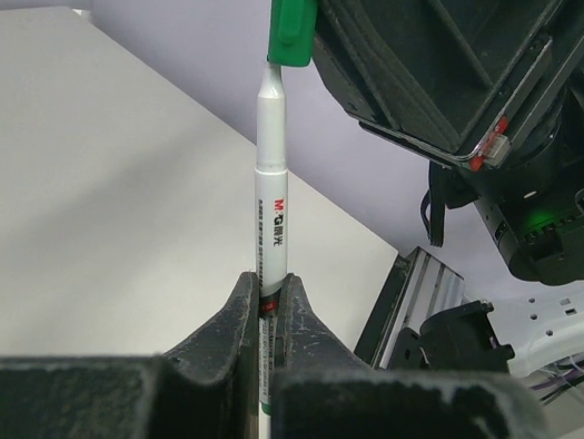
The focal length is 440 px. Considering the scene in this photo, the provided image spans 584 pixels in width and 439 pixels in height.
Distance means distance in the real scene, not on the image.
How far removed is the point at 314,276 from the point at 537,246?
346 mm

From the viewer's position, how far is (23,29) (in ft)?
2.135

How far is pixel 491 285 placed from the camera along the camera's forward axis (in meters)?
0.707

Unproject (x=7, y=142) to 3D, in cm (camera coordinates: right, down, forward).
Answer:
(-32.2, -8.7, 49.2)

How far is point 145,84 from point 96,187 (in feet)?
0.867

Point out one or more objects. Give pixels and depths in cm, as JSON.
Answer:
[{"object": "pen", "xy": [270, 187], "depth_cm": 12.6}, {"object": "cap", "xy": [292, 15], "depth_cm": 10.6}]

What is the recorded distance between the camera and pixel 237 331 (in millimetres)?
101

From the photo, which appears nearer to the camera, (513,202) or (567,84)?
(567,84)

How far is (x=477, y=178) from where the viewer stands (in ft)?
0.806

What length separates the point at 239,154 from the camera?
68.6 centimetres

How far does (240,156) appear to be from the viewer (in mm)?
683

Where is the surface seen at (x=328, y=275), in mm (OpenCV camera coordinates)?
(50, 76, 586)

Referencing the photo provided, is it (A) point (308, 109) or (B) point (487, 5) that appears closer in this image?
(B) point (487, 5)

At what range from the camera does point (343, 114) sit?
67.4 cm

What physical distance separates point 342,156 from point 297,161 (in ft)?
0.265

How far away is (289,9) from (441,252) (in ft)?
2.201

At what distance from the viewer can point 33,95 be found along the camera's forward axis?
1.854ft
